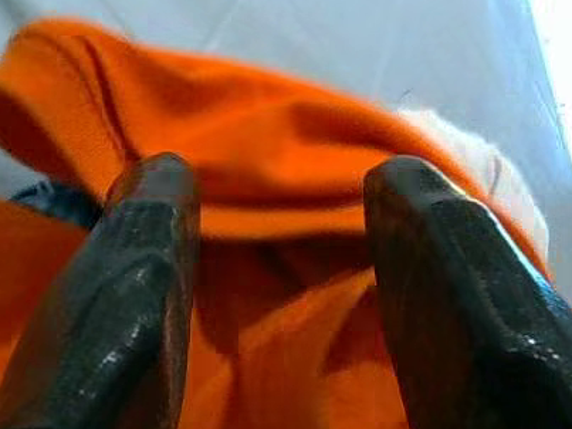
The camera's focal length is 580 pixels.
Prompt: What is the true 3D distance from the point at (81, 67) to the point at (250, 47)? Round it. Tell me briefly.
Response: Just about 0.13 m.

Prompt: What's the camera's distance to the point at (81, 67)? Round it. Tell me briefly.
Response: Estimated at 0.12 m.

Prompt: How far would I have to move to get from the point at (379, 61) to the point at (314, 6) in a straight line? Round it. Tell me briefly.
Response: Estimated: 0.06 m.

